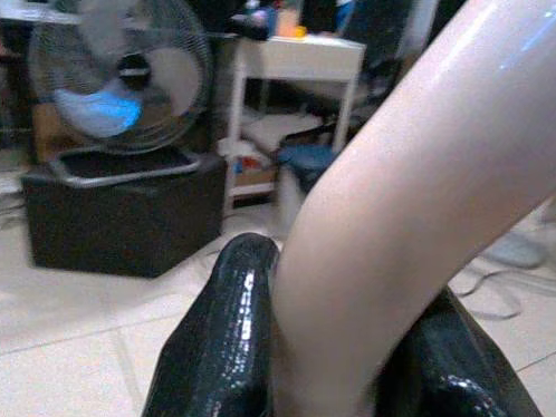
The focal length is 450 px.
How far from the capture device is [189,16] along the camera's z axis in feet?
3.657

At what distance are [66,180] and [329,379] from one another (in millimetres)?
1147

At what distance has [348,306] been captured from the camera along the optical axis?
0.204ft

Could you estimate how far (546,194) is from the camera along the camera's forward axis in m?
0.062

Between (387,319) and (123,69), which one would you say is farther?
(123,69)

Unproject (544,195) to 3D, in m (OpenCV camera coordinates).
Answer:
(0.037, -0.002, 0.062)

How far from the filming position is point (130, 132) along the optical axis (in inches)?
44.76

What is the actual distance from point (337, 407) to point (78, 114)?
1141 mm

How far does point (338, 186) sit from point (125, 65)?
112.0 centimetres

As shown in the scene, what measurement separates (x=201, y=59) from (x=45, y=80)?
371mm

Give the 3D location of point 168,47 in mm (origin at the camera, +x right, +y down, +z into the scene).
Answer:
(-270, -396, 1108)

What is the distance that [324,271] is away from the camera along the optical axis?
63 mm

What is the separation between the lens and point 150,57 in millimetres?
1092

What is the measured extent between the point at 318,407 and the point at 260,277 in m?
0.023

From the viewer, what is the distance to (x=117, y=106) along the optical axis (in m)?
1.098

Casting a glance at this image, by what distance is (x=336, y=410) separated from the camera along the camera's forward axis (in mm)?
71

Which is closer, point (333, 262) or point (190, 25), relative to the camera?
point (333, 262)

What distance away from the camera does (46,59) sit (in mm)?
1008

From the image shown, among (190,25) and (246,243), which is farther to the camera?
(190,25)

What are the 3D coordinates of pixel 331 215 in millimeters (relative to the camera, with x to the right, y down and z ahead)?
(7, 1, 63)
